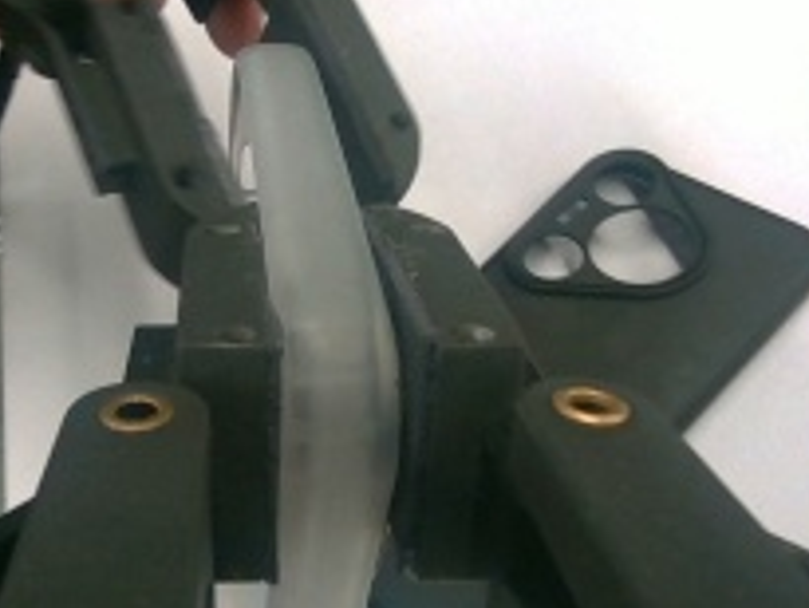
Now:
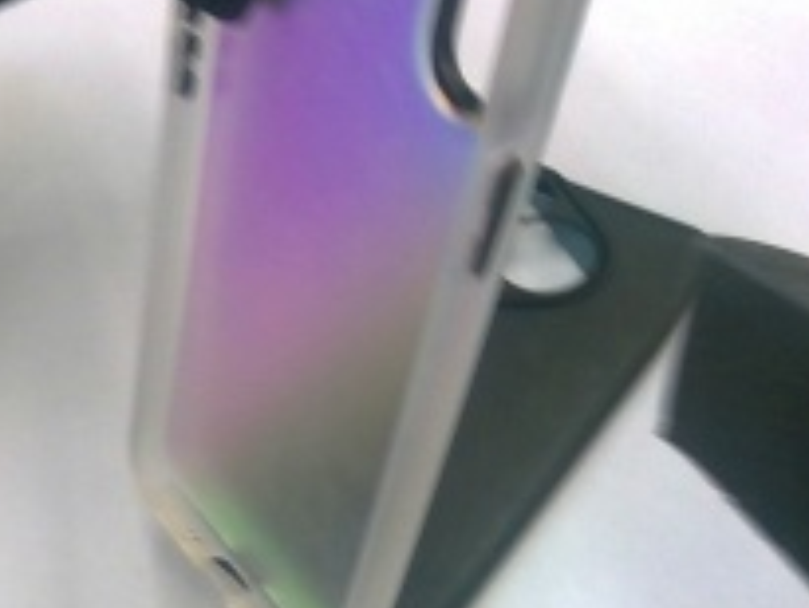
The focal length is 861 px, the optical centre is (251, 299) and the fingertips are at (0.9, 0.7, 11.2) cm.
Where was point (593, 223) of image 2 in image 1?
[695, 217]
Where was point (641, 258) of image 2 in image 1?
[744, 255]
